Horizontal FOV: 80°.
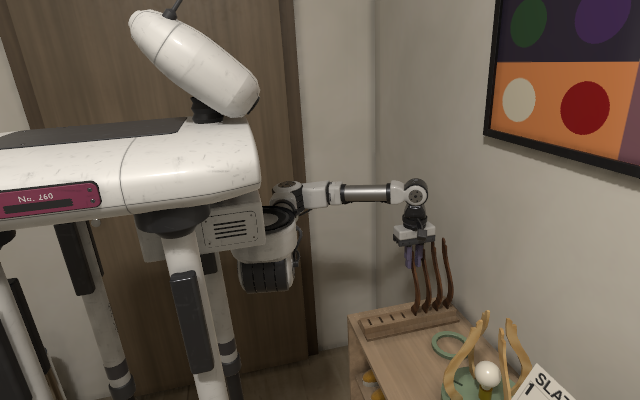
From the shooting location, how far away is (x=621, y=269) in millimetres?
667

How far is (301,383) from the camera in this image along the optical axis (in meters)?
1.887

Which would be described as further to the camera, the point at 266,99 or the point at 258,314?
the point at 258,314

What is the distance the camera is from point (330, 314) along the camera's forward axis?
2.022 metres

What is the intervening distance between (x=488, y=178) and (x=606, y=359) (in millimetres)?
461

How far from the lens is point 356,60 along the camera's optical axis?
161.5cm

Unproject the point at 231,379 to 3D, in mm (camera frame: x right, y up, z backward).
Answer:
(-239, -485, -1028)

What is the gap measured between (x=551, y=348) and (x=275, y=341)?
4.517 ft

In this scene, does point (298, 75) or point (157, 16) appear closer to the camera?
point (157, 16)

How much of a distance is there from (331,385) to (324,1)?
5.690 ft

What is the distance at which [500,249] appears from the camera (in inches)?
38.64

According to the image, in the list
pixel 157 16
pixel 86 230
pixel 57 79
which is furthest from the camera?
pixel 57 79

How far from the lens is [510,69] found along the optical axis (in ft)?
2.776

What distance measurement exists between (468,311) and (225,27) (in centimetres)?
130.1

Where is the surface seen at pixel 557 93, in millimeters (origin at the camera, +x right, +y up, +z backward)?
(458, 205, -733)

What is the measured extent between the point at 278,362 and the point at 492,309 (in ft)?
4.237

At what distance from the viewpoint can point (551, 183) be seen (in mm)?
792

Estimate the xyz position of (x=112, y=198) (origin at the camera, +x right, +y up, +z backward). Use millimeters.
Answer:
(-250, 2, -459)

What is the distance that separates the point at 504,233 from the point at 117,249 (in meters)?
1.471

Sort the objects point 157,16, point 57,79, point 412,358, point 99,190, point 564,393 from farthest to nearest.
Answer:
point 57,79 → point 412,358 → point 564,393 → point 157,16 → point 99,190

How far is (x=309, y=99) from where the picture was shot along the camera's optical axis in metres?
1.624

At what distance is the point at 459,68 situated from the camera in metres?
1.051

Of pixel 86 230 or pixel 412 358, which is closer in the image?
pixel 86 230
